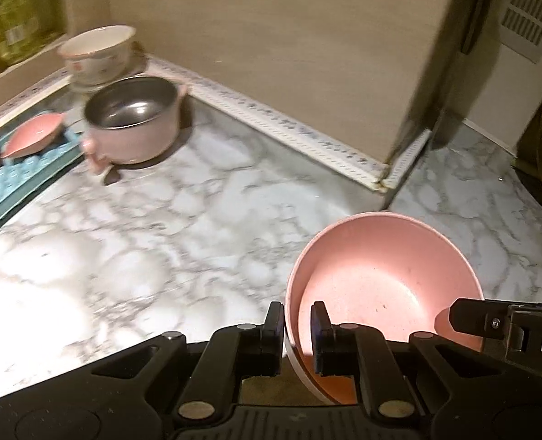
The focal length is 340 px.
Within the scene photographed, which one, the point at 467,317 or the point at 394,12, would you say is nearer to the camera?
the point at 467,317

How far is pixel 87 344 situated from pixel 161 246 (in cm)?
12.6

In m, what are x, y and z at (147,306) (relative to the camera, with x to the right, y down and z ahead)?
(-0.115, 0.079, 0.296)

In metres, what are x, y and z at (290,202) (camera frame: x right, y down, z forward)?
(0.022, -0.019, 0.388)

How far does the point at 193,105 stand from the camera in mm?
437

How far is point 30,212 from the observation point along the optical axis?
34.8 centimetres

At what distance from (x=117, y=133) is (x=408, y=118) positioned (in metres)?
0.304

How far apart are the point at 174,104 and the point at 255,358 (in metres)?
0.351

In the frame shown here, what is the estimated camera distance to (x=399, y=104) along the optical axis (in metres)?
0.280

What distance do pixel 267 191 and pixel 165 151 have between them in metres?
0.147

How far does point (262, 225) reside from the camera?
1.199 feet

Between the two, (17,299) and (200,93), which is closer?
(17,299)

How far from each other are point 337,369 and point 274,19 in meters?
0.319

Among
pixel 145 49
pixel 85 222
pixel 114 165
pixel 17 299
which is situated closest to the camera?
pixel 17 299

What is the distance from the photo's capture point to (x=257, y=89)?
1.235ft

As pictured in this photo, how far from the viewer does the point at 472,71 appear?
40.2 centimetres

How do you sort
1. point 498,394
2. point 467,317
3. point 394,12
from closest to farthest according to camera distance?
point 498,394, point 467,317, point 394,12

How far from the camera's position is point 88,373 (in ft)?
0.224

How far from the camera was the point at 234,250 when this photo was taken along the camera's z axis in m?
0.343

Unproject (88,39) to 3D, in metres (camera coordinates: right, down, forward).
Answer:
(-0.268, -0.259, 0.391)

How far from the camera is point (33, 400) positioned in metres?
0.053

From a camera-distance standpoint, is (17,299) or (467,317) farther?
(17,299)

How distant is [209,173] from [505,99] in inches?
17.04
